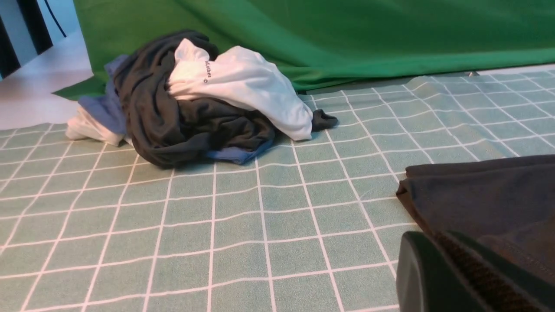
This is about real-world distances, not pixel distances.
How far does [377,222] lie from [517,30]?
0.48 meters

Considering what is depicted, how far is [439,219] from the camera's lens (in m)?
0.34

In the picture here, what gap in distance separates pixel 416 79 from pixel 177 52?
13.97 inches

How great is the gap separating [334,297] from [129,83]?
1.119 feet

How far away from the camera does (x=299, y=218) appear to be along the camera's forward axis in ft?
1.20

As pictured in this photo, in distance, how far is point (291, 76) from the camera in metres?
0.62

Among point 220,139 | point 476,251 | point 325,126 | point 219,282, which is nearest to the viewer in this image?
point 476,251

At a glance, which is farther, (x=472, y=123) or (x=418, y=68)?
(x=418, y=68)

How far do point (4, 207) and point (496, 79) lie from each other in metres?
0.67

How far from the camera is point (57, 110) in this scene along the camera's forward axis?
60.6 centimetres

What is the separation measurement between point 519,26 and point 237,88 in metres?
0.49

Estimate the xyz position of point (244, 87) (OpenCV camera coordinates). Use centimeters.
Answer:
(-3.9, -8.4, 45.0)

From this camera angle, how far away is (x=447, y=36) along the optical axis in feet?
2.08

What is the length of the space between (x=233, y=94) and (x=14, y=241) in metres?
0.26

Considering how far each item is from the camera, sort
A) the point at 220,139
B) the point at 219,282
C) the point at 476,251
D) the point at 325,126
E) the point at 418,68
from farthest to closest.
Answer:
the point at 418,68 → the point at 325,126 → the point at 220,139 → the point at 219,282 → the point at 476,251

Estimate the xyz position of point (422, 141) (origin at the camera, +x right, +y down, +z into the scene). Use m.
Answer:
(0.169, -0.022, 0.463)

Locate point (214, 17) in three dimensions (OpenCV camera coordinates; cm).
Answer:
(-9.8, -21.9, 59.7)

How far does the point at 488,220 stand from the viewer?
13.31 inches

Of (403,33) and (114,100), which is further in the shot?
(403,33)

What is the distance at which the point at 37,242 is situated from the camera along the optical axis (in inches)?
14.23

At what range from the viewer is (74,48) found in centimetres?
89.1

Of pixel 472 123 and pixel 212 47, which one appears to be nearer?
pixel 472 123

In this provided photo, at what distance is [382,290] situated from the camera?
0.29 metres
